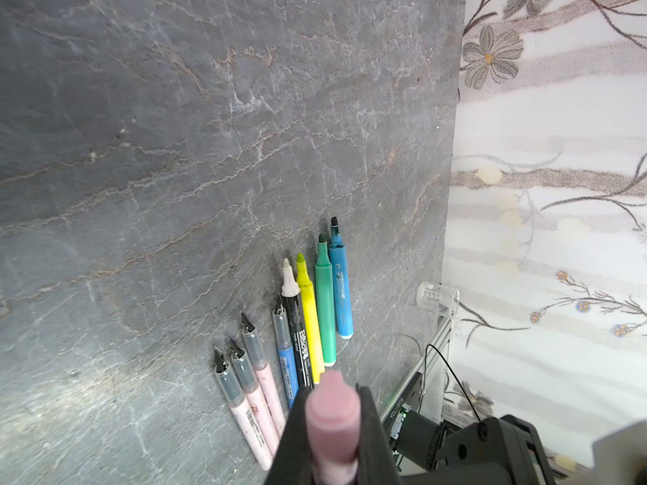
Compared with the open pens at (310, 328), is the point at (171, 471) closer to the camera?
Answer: yes
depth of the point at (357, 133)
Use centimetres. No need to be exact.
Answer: 27 centimetres
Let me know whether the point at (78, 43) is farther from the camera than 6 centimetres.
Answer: yes
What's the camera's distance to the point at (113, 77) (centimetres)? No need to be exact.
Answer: 13 centimetres
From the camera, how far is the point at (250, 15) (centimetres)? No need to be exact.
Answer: 17 centimetres
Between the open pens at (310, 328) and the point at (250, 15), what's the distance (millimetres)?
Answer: 208 millimetres
